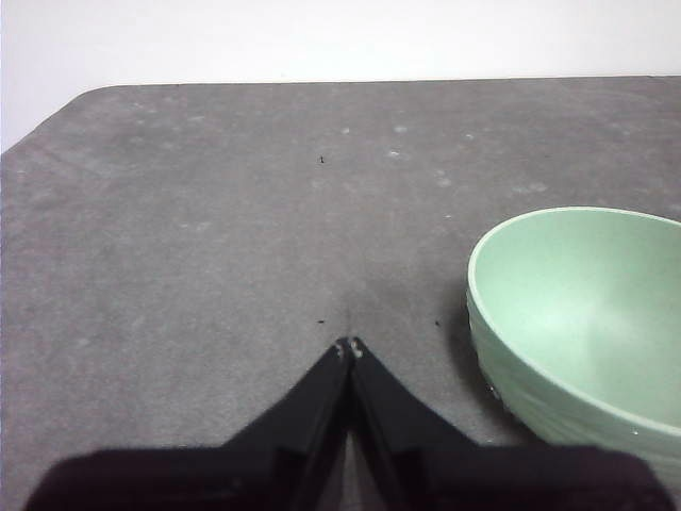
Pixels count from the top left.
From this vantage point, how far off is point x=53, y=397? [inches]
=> around 10.3 in
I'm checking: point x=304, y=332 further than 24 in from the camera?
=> nope
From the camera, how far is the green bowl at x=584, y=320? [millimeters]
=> around 287 mm
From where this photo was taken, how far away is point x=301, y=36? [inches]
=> around 28.2 in
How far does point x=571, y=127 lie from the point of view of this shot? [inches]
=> around 23.0 in
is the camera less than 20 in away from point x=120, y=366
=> yep
